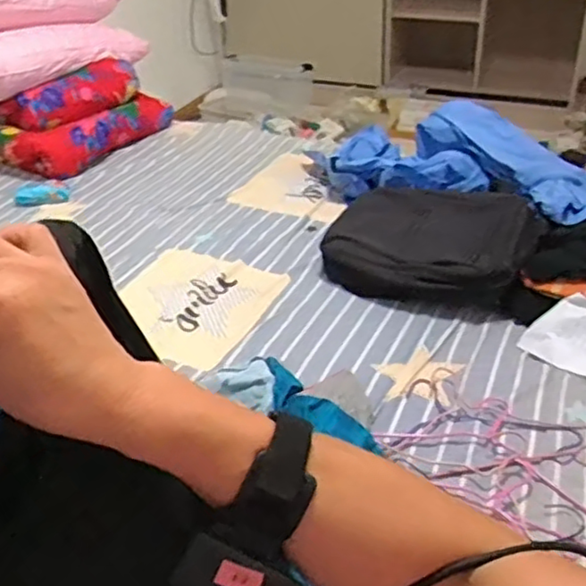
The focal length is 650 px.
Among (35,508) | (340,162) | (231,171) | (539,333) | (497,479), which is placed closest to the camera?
(35,508)

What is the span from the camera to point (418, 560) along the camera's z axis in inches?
13.49

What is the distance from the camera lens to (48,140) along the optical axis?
1885 millimetres

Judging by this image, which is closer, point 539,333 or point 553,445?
point 553,445

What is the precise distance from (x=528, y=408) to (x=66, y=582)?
0.716 m

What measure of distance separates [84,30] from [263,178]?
0.763 metres

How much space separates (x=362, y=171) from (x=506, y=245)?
0.520 m

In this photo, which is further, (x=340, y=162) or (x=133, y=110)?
(x=133, y=110)

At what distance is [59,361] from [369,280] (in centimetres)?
109.1

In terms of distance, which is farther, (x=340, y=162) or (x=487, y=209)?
(x=340, y=162)

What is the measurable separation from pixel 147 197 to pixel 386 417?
38.78 inches

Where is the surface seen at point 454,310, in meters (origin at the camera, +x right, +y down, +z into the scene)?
(0.325, 0.035, 1.308)

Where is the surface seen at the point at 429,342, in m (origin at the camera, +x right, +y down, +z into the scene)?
(0.268, 0.097, 1.280)

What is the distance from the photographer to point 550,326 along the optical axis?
3.873 ft

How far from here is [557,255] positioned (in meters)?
1.245

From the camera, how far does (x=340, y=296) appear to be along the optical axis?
4.607 ft

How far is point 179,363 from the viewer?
1.250 metres

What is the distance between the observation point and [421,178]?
1.499m

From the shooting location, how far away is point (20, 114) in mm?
1898

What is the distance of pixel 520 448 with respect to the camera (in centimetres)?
100.6

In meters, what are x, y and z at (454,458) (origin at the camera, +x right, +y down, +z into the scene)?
(0.248, 0.255, 1.004)

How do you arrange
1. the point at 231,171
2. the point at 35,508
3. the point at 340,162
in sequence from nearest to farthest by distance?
the point at 35,508 < the point at 340,162 < the point at 231,171

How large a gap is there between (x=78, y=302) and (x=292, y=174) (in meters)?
1.576
